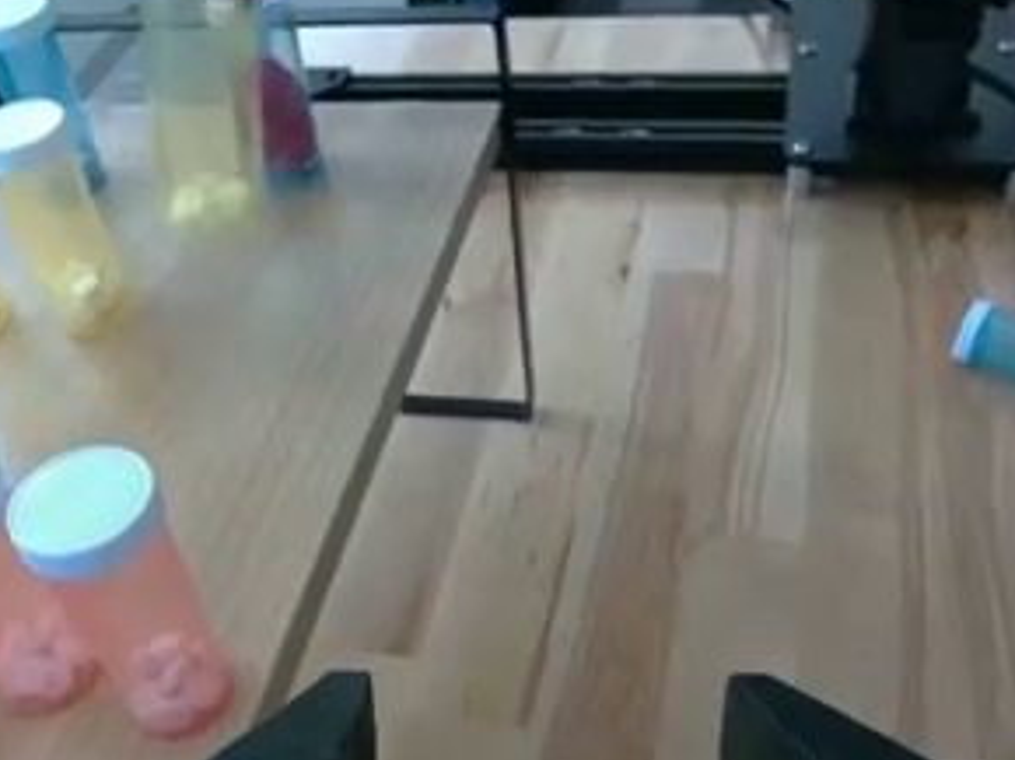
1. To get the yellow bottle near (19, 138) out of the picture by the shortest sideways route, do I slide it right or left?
left
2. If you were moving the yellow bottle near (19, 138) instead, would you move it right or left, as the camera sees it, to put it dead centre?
right
